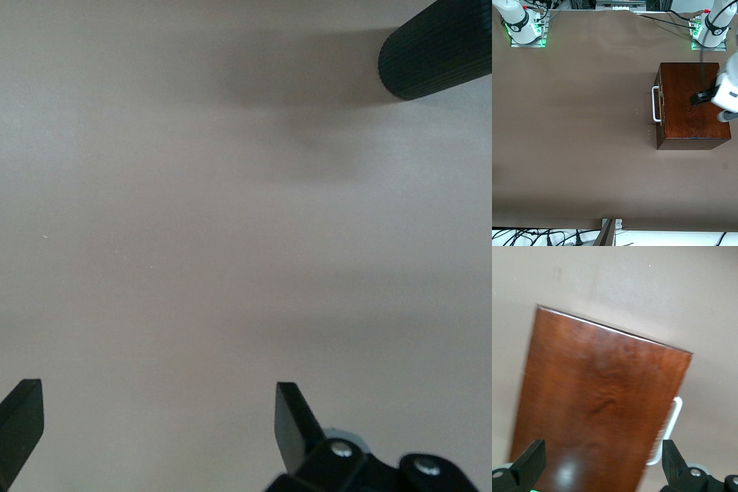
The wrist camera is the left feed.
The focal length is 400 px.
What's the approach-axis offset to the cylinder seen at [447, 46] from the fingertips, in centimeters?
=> 24.7 cm
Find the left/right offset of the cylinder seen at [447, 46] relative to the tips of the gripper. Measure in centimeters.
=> 26.6 cm right
